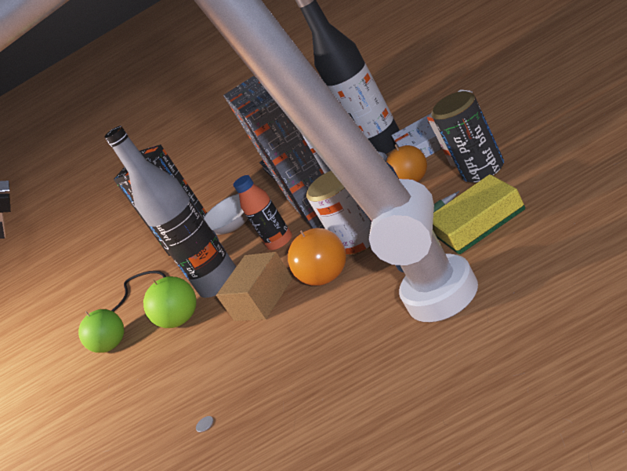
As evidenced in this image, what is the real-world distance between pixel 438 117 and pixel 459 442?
50.2 cm

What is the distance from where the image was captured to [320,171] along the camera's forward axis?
134.2 centimetres

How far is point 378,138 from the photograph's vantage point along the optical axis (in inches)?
57.79

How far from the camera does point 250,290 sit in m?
1.228

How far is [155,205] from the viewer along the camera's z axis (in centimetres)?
129.5

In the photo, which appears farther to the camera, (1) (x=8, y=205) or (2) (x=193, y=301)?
(2) (x=193, y=301)

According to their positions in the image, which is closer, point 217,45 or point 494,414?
point 494,414

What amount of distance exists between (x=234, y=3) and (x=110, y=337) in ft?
2.230

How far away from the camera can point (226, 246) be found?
150.2 cm

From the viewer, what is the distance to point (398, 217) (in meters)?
0.979

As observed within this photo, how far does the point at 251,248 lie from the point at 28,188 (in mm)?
1173

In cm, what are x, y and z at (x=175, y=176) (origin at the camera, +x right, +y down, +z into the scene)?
(-24.7, -10.6, 154.5)

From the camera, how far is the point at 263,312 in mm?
1245

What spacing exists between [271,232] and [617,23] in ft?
2.217

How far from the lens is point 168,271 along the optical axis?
1.534 metres

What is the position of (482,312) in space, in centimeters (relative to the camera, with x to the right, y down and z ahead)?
(20.1, 9.1, 102.7)

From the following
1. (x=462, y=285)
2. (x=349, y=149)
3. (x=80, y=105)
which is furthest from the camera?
(x=80, y=105)
